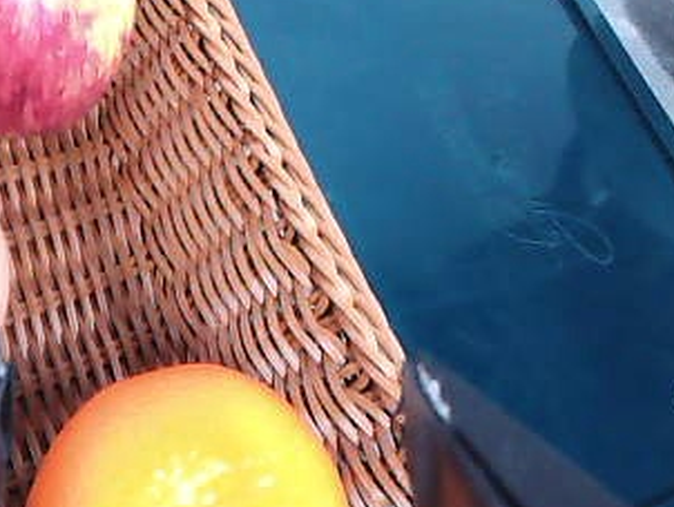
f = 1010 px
estimated 3D distance, the spot at [164, 479] to the spot at [610, 144] (cm): 25.3
the spot at [112, 425] range from camera (cm): 23.9
the spot at [141, 465] depth estimate (cm): 23.3
depth at the spot at [668, 139] (cm): 42.4
